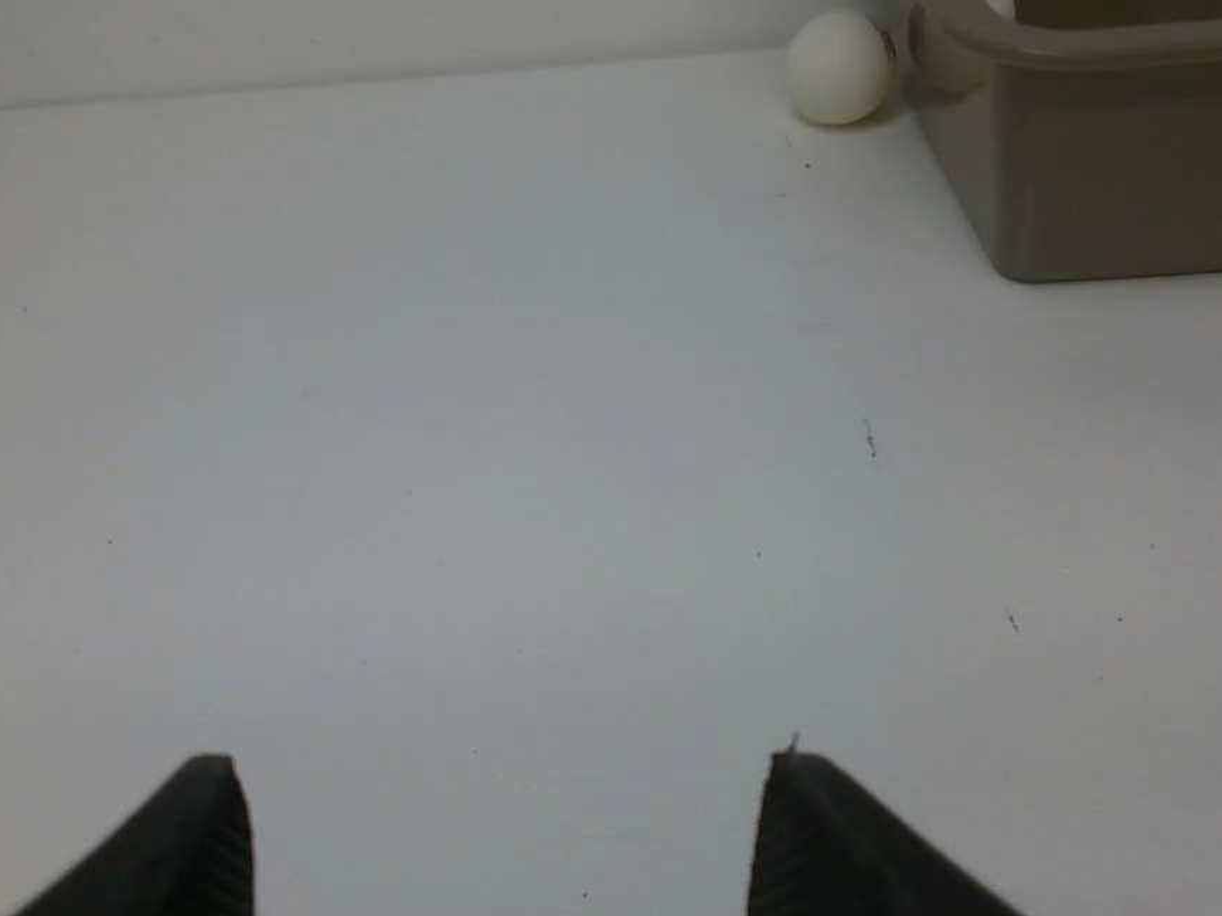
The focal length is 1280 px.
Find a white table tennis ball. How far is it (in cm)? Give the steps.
Position in the image: (843, 51)
Opposite edges: (786, 67), (895, 67)
Apparent span = 895 - 786 = 109 px
True span: about 3.8 cm
Depth = focal length * true span / apparent span = 1280 * 3.8 / 109 = 44.6 cm
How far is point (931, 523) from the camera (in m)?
0.319
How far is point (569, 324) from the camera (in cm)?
39.3
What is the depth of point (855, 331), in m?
0.379
